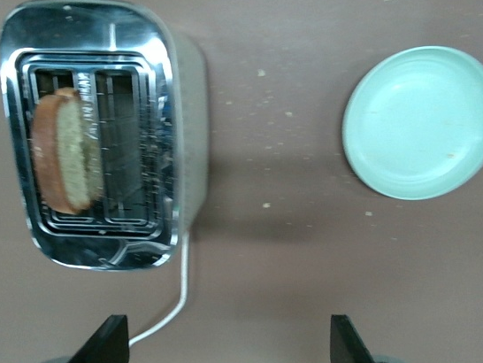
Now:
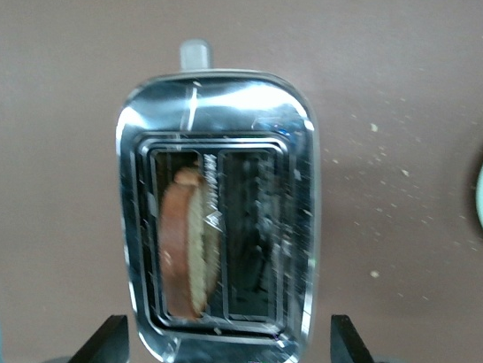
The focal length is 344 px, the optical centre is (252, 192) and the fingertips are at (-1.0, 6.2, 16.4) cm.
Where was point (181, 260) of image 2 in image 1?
[51, 155]
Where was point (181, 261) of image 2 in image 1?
[52, 156]
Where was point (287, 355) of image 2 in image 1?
[162, 251]
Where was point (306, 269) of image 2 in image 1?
[171, 173]
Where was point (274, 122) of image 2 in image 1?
[135, 45]
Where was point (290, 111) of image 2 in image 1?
[149, 36]
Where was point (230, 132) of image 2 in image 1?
[98, 52]
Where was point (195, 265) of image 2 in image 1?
[68, 163]
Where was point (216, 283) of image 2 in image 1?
[97, 189]
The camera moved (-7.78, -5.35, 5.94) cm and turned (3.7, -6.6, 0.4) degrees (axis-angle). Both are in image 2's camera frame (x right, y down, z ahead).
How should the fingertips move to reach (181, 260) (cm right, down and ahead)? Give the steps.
Match in image 1: (51, 155)
Lens distortion: small
Corrected for the turn = (51, 155) rotated by (-3.7, 6.6, -0.4) degrees = (102, 180)
Parallax in y = 180 - 260 = -80 px
Pixels from centre = 180 - 192 = -12 px
Depth = (focal length · move down - pixels from centre · move ahead) / parallax = (344 · (-5.35) - (-12) · 5.94) / (-80) = (-1840.4 - (-71.28)) / (-80) = -1769.12 / (-80) = 22.1 cm
Right of the camera = (x - centre x) · depth / focal length = (181 - 252) · 22.1 / 344 = -4.6 cm
Down from the camera = (y - centre y) · depth / focal length = (260 - 192) · 22.1 / 344 = 4.4 cm
From the fingertips = (right, down, depth) - fingertips = (-4.6, 4.4, 22.1) - (-1.0, 6.2, 16.4) = (-3.6, -1.8, 5.7) cm
Would closing now pinch that exact spot? no
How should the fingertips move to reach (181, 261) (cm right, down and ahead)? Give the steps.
Match in image 1: (52, 156)
Lens distortion: small
Corrected for the turn = (52, 156) rotated by (-3.7, 6.6, -0.4) degrees = (102, 181)
Parallax in y = 181 - 261 = -80 px
Pixels from centre = 181 - 192 = -11 px
Depth = (focal length · move down - pixels from centre · move ahead) / parallax = (344 · (-5.35) - (-11) · 5.94) / (-80) = (-1840.4 - (-65.34)) / (-80) = -1775.06 / (-80) = 22.2 cm
Right of the camera = (x - centre x) · depth / focal length = (181 - 252) · 22.2 / 344 = -4.6 cm
Down from the camera = (y - centre y) · depth / focal length = (261 - 192) · 22.2 / 344 = 4.5 cm
From the fingertips = (right, down, depth) - fingertips = (-4.6, 4.5, 22.2) - (-1.0, 6.2, 16.4) = (-3.6, -1.7, 5.8) cm
Would closing now pinch that exact spot? no
